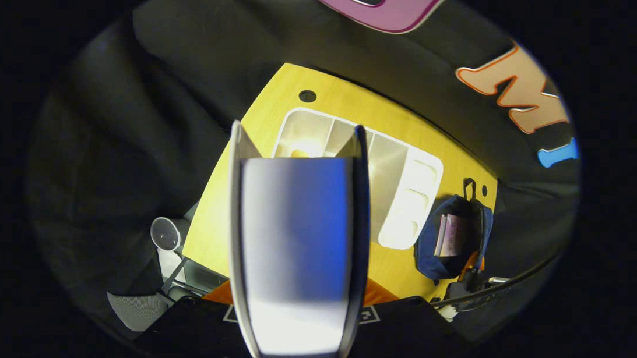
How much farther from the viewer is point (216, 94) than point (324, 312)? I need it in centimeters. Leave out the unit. 50.0
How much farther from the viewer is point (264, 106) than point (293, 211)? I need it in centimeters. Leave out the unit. 44.4
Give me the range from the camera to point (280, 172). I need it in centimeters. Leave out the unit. 7.7
